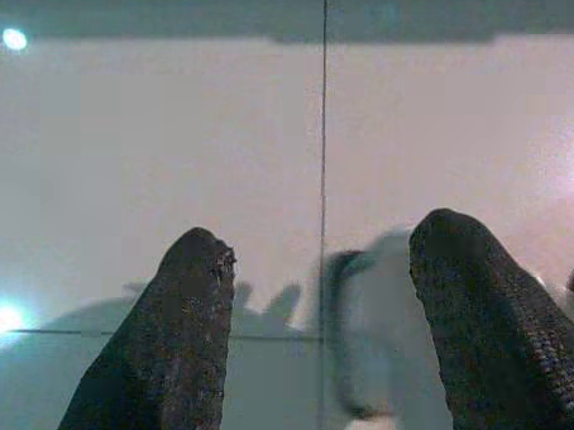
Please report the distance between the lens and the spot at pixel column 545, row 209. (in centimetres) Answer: It's roughly 61.3 centimetres from the lens.
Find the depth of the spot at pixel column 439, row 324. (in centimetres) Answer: It's about 9.3 centimetres away.
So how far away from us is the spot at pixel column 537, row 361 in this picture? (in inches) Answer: Estimated at 2.5 inches.
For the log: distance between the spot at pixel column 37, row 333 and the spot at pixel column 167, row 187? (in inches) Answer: ~9.7 inches
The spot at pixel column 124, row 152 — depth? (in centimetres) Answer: Looks like 65.2 centimetres.
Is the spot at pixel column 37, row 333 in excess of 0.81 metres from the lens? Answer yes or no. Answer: No
